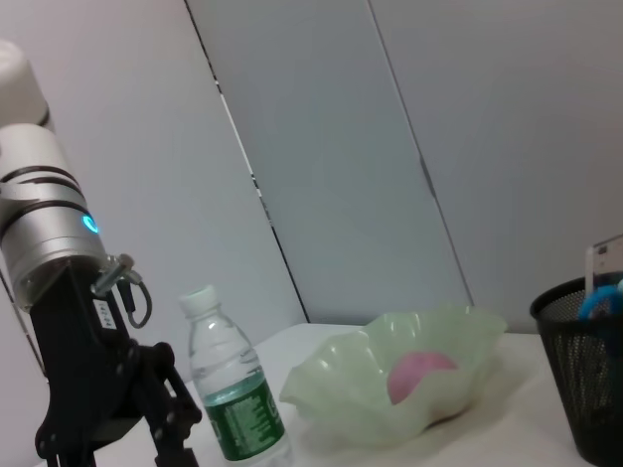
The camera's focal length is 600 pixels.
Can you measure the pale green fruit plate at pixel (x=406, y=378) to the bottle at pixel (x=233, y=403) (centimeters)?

14.9

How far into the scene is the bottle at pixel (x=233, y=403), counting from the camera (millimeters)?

516

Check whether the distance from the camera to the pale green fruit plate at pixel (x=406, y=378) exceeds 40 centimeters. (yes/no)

yes

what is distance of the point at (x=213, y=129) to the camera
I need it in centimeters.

97.8

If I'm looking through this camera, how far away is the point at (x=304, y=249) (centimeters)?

95.8

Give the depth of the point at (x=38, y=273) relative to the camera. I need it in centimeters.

37.2

